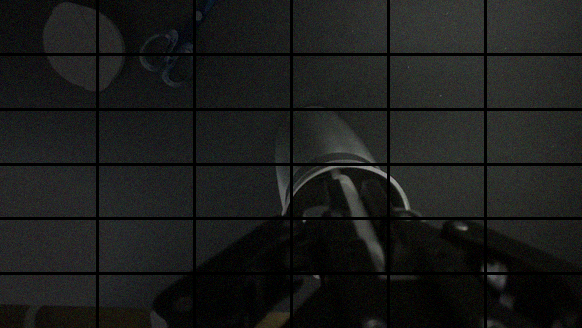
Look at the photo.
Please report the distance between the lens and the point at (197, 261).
48.1 centimetres.
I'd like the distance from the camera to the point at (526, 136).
44.0 centimetres.
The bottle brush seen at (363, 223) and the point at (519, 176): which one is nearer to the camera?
The bottle brush seen at (363, 223).
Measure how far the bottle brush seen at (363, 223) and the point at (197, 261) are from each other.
39.2 centimetres.
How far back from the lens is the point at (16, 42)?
38.8 centimetres.
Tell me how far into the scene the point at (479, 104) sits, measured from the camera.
42.5 centimetres.
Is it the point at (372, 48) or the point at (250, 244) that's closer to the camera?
The point at (250, 244).
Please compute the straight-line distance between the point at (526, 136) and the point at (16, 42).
64.0 centimetres.
